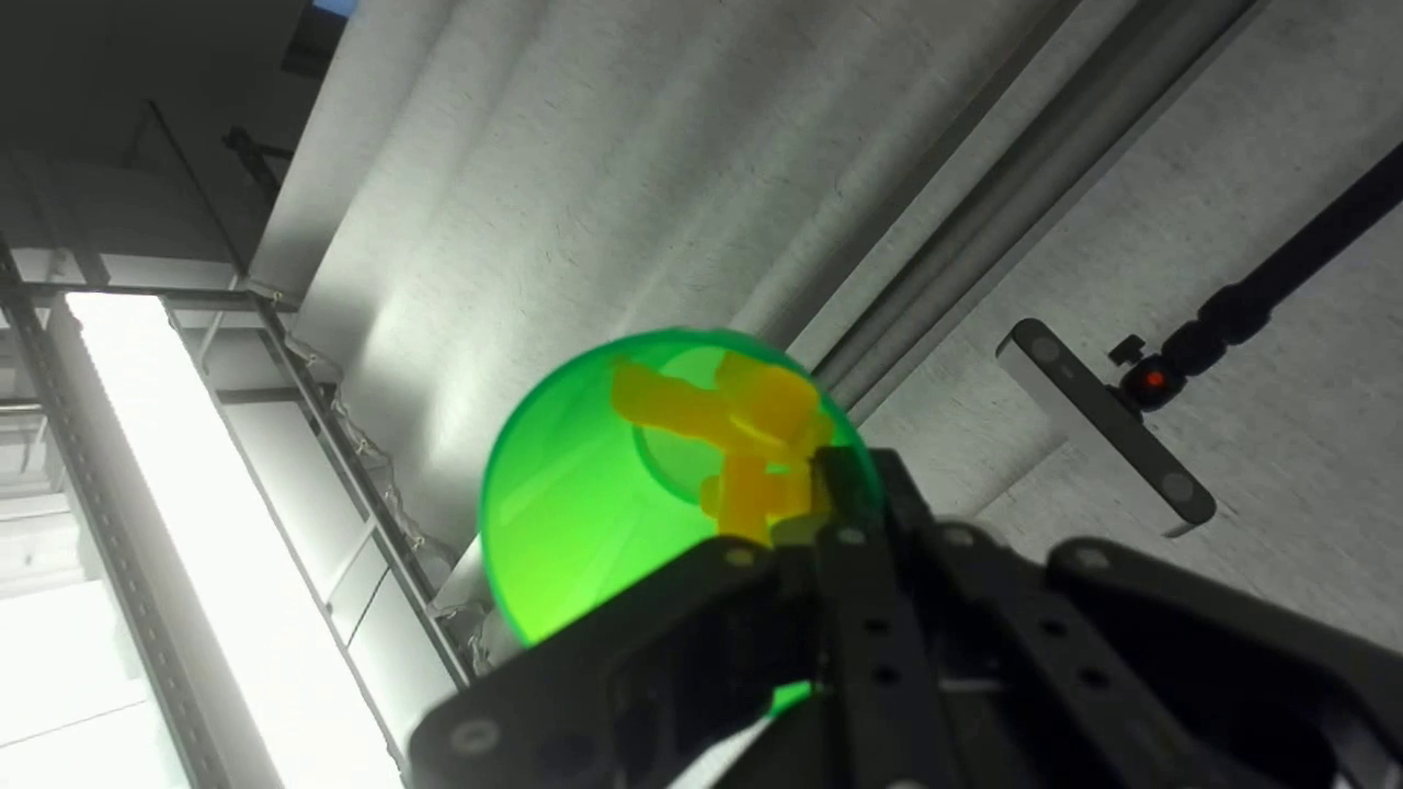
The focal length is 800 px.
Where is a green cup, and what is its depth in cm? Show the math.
Pixel: (571, 525)
Opposite edges: (479, 530), (823, 394)
Span in the image = √((823 - 479)² + (530 - 394)²) = 370 px
Physical span ≈ 8.0 cm
Depth = focal length · physical span / span in the image = 800 · 8.0 / 370 = 17.3 cm
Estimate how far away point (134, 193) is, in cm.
213.7
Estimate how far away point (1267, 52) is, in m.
0.74
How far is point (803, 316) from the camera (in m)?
1.13
